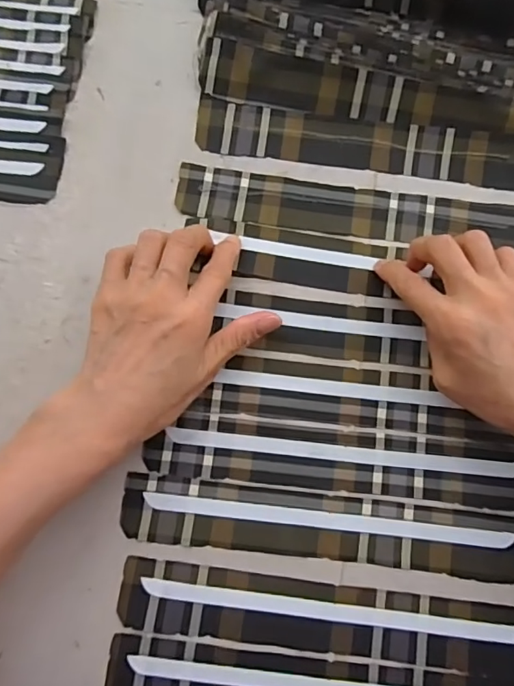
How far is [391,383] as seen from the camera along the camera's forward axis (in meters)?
0.340

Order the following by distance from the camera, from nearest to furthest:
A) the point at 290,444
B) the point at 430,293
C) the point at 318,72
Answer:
the point at 430,293 < the point at 290,444 < the point at 318,72

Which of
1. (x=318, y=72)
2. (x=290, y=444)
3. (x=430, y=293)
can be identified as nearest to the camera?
(x=430, y=293)

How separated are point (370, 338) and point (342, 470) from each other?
9.0cm

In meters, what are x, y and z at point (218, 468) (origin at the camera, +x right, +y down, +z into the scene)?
(-0.024, 0.081, 0.334)

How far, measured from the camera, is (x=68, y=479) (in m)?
0.279

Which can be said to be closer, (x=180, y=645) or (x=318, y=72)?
(x=180, y=645)

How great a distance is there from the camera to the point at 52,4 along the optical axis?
0.408 metres

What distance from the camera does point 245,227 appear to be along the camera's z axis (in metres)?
0.368

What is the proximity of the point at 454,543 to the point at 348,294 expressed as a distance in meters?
0.177

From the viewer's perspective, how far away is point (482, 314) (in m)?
0.283

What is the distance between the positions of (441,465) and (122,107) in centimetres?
35.0

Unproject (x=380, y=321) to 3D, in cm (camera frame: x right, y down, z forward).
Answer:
(8.7, -1.5, 34.8)

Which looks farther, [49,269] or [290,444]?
[49,269]

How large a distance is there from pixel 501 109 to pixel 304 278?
19.1cm

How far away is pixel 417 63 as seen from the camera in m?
0.367

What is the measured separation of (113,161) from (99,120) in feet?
0.122

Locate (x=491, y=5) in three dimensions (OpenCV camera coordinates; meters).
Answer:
(0.175, -0.250, 0.358)

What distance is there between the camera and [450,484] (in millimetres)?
326

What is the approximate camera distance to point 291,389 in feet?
1.123

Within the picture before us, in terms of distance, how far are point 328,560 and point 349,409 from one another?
0.313ft

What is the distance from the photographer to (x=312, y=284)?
35.8 cm
